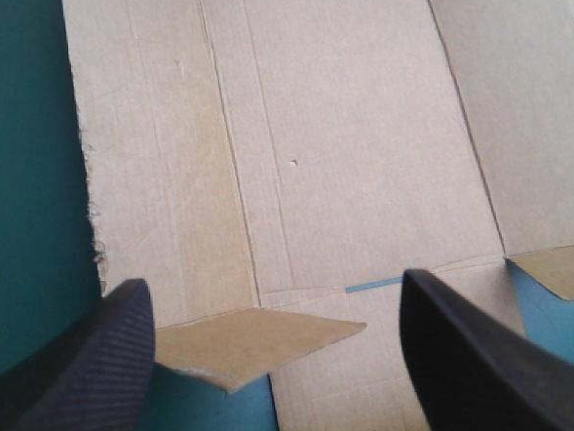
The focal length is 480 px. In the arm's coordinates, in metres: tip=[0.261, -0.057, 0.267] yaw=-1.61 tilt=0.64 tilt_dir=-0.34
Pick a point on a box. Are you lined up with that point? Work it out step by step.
Box: at (333, 118)
Going straight down, the gripper lands at: (212, 307)
Error right in the picture: about 0.089 m
Error up in the picture: about 0.130 m
Picture right, in the arm's axes = (cos(yaw), sin(yaw)) = (cos(-1.61), sin(-1.61)) = (-0.039, -0.999)
Picture up, in the arm's axes = (-sin(yaw), cos(yaw)) = (0.999, -0.039)
Move = error right * picture right + error up * picture up = 0.089 * (-0.039, -0.999) + 0.130 * (0.999, -0.039) = (0.126, -0.094) m
New position = tip + move = (0.261, -0.057) + (0.126, -0.094) = (0.387, -0.151) m
Distance to move = sqrt(0.126^2 + (-0.094)^2) = 0.157 m
Lined up (within 0.02 m)? 0.157 >= 0.02, so no
